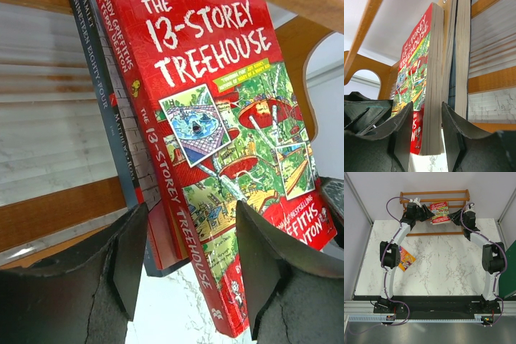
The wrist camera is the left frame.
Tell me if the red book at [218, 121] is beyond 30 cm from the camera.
No.
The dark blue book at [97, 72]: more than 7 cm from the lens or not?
Yes.
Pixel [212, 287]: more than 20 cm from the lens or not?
No.
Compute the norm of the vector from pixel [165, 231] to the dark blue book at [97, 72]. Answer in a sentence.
The distance separating pixel [165, 231] and the dark blue book at [97, 72] is roughly 9.8 cm.
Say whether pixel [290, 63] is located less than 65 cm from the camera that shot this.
Yes.
